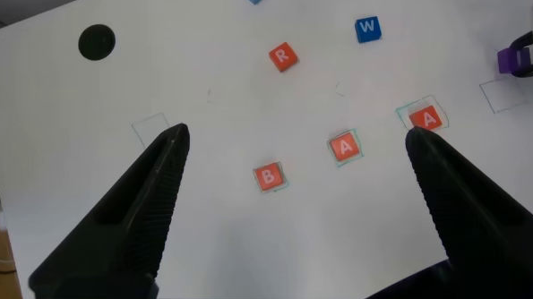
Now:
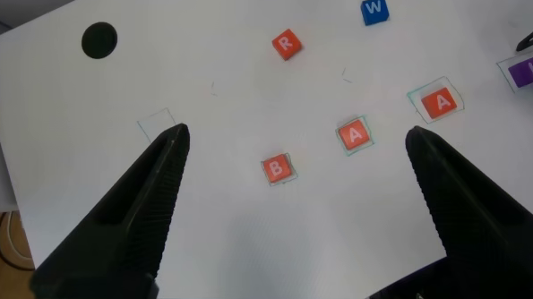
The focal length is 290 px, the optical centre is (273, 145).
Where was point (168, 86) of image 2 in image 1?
[165, 91]
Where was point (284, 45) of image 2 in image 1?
[280, 57]
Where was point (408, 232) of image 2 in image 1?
[394, 242]
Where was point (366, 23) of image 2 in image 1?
[360, 41]
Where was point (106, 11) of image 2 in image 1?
[106, 12]
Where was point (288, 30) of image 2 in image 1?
[285, 43]
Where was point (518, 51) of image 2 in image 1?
[499, 74]
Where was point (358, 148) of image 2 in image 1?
[348, 159]
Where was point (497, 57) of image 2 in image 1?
[480, 80]
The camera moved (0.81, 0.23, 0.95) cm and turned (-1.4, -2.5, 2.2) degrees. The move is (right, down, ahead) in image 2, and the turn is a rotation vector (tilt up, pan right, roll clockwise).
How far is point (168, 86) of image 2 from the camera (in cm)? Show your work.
In image 1: (165, 91)
Lens distortion: small
With the camera's turn undone = (165, 91) rotated by (1.4, 2.5, -2.2) degrees = (177, 88)
Disparity in x = 177 - 168 = 9 px, too small to triangulate
Estimated depth ≈ 42.1 cm
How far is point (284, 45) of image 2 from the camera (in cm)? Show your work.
In image 1: (280, 57)
Lens distortion: small
With the camera's turn undone = (280, 57) rotated by (1.4, 2.5, -2.2) degrees = (289, 49)
Disparity in x = 289 - 284 = 5 px, too small to triangulate
Estimated depth ≈ 39.4 cm
